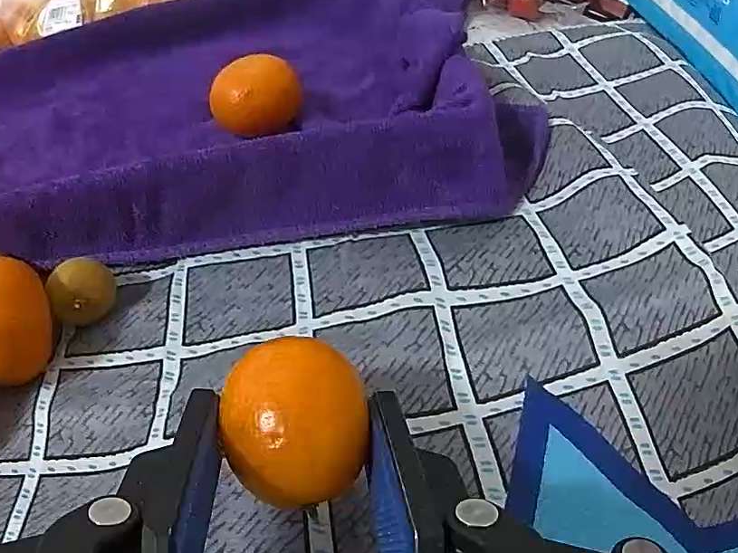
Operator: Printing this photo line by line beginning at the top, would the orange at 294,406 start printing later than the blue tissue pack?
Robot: yes
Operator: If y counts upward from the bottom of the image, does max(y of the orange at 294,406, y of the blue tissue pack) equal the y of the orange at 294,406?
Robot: no
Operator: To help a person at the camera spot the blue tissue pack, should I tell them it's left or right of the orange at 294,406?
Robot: right
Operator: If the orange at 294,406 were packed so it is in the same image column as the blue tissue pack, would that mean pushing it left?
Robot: no
